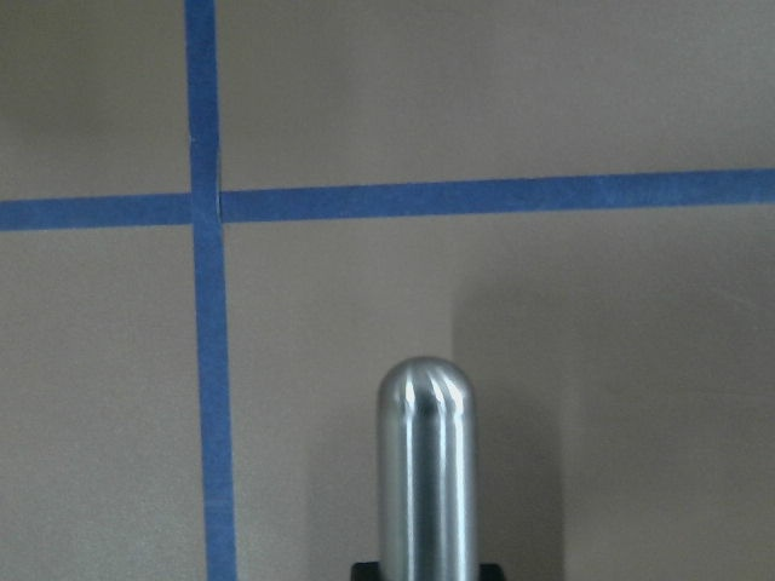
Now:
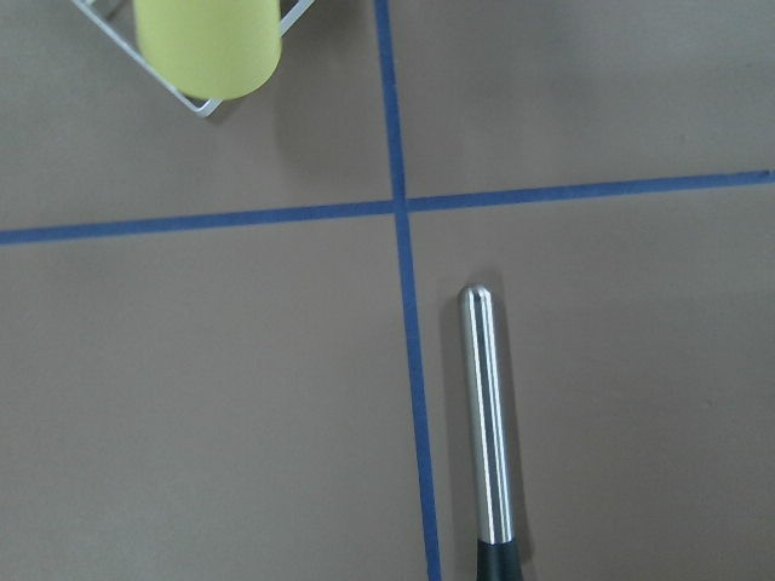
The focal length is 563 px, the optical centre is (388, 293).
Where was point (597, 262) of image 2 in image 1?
[665, 366]
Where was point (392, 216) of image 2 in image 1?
[189, 229]
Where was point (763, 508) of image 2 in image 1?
out of view
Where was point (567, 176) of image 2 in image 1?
[603, 152]
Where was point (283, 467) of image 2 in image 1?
out of view
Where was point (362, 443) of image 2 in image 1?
out of view
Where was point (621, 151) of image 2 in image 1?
[751, 95]
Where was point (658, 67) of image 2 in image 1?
out of view
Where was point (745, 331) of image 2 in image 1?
out of view
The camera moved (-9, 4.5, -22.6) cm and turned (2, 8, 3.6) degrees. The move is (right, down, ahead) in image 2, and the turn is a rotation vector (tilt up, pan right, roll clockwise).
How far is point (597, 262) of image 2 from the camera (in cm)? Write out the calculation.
Same point in image 1: (665, 366)
Lens distortion: small
Without the rotation = (665, 366) rotated by (-2, -8, -3.6) degrees = (578, 367)
Disparity in y = 367 - 262 = 105 px
Pixels from centre = 367 - 293 = 74 px
Depth = (focal length * move down - pixels from centre * move ahead) / disparity = (563 * 4.5 - 74 * (-22.6)) / 105 = (2533.5 - (-1672.4)) / 105 = 4205.9 / 105 = 40.1 cm
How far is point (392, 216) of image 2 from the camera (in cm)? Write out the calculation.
Same point in image 1: (189, 229)
Lens distortion: small
Without the rotation = (189, 229) rotated by (-2, -8, -3.6) degrees = (93, 261)
Disparity in x = 93 - 392 = -299 px
Pixels from centre = 93 - 388 = -295 px
Depth = (focal length * move right - pixels from centre * move ahead) / disparity = (563 * (-9) - (-295) * (-22.6)) / (-299) = (-5067 - 6667) / (-299) = -11734 / (-299) = 39.2 cm
